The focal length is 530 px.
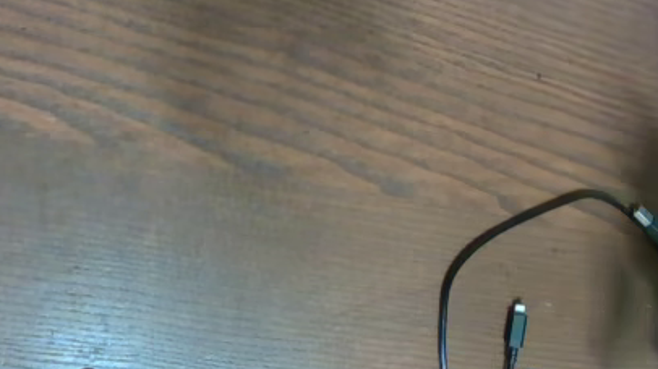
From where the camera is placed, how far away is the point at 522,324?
0.338m

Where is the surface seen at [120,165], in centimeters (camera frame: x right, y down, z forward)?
(-11.0, -1.0, 27.6)

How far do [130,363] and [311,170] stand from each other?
0.145m

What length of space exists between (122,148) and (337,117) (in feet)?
0.395

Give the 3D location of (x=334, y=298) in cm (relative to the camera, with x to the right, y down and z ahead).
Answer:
(0.3, 6.7, 30.6)

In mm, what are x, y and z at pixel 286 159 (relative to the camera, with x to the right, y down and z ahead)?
(-25, -14, 300)

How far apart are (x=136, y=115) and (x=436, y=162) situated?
176 millimetres

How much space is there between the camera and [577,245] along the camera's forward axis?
0.353 m

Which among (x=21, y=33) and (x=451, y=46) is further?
(x=451, y=46)

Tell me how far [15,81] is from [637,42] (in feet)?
1.269

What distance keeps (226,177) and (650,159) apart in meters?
0.292

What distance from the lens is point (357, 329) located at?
0.310 meters

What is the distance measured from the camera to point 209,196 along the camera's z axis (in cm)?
28.8

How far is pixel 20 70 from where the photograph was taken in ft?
0.865

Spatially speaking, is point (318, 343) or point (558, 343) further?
point (558, 343)

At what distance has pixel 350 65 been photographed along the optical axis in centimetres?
31.2

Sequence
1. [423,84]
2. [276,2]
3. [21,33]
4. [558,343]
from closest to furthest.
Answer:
[21,33]
[276,2]
[423,84]
[558,343]

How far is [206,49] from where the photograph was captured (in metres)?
0.290

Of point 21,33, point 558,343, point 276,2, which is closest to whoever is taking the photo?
point 21,33

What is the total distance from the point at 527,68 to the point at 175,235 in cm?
24.2

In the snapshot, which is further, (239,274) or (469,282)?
(469,282)

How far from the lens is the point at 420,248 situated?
12.67 inches

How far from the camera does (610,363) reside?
1.179ft
